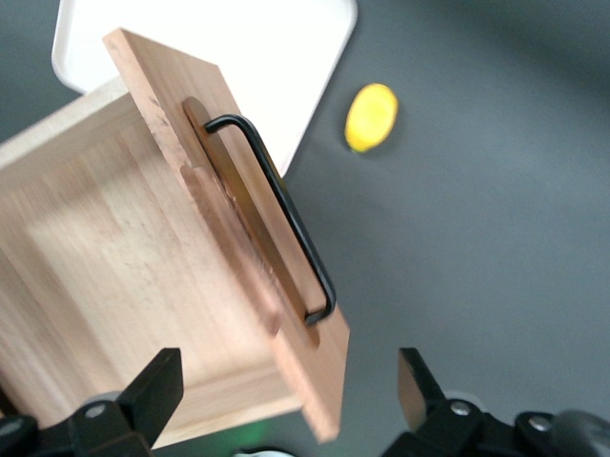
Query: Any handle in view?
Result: Yes.
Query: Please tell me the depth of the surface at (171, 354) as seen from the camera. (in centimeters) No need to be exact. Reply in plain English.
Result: The surface at (171, 354) sits about 13 cm away.
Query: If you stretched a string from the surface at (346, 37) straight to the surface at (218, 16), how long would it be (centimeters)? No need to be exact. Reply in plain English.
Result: Somewhere around 17 cm.
